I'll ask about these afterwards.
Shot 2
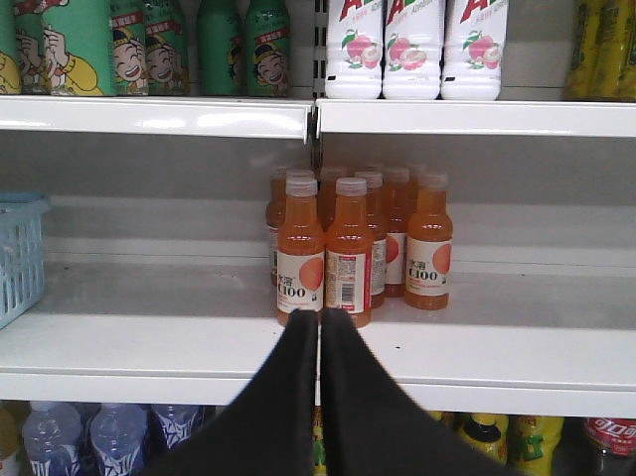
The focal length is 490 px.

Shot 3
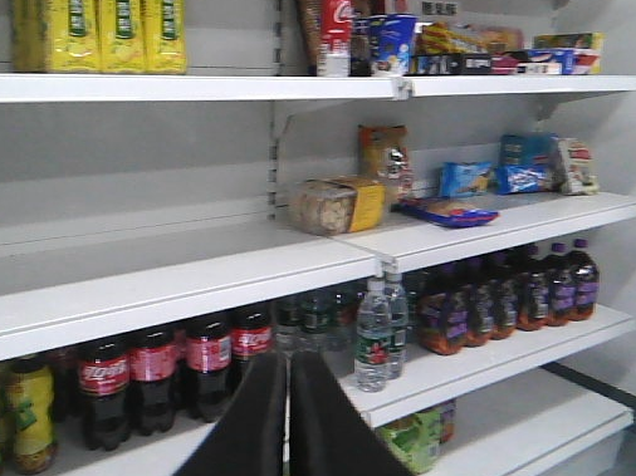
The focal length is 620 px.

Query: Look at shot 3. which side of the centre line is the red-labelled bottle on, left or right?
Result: left
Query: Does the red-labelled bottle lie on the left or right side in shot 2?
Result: right
